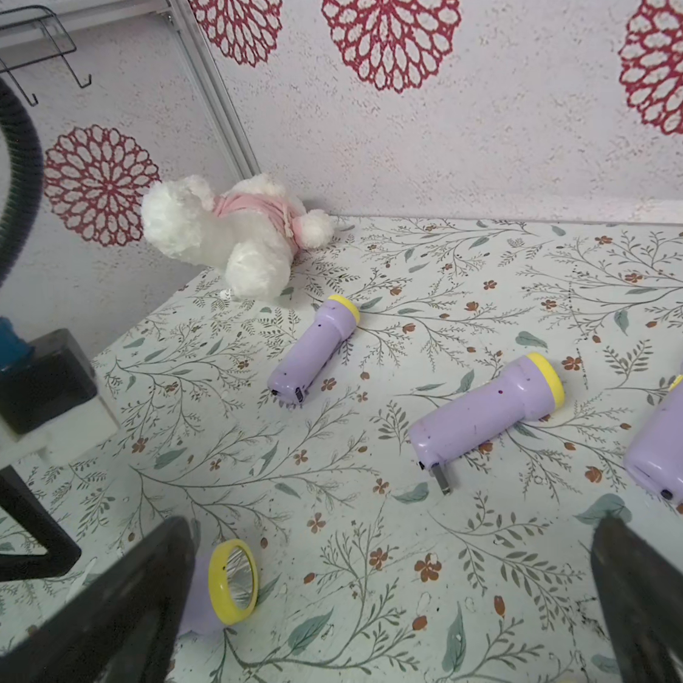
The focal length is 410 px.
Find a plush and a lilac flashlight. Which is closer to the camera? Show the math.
Plush: pixel (198, 220), depth ≈ 47.7 cm
Lilac flashlight: pixel (522, 395), depth ≈ 30.9 cm
Depths: 30.9 < 47.7
Closer: lilac flashlight
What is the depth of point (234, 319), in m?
0.568
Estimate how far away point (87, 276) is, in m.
0.636
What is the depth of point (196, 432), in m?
0.420
